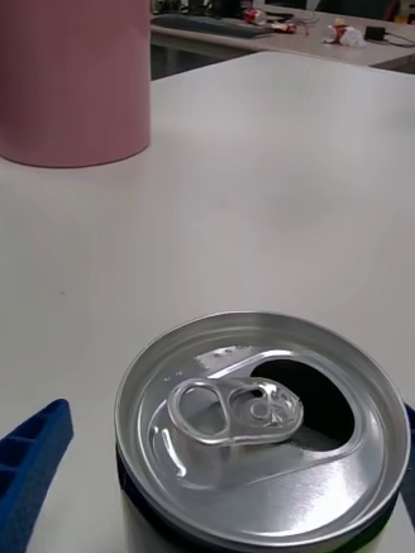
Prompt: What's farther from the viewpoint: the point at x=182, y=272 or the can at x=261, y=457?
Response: point at x=182, y=272

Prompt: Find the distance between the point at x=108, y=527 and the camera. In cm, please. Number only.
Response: 17.4

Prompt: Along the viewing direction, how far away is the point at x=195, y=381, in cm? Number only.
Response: 9.4

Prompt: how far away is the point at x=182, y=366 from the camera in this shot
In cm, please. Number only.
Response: 9.8

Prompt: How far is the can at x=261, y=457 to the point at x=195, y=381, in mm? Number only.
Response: 19

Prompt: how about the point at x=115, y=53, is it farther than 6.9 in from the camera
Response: yep

